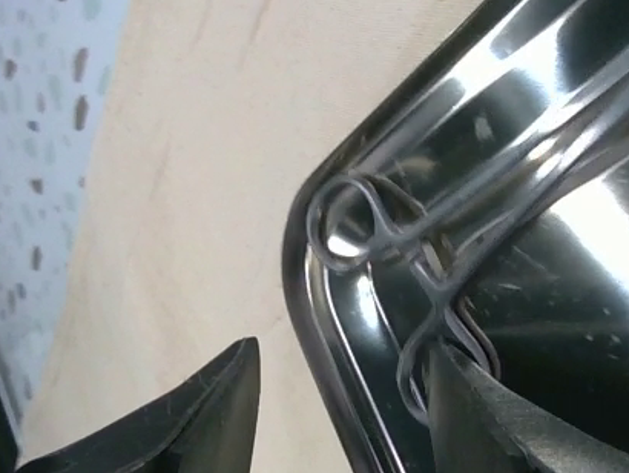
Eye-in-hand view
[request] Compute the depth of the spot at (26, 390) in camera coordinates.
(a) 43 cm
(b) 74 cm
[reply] (a)
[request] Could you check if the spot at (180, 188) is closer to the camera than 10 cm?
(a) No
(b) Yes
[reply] (a)
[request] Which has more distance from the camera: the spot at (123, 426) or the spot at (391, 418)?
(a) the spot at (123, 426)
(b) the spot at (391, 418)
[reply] (b)
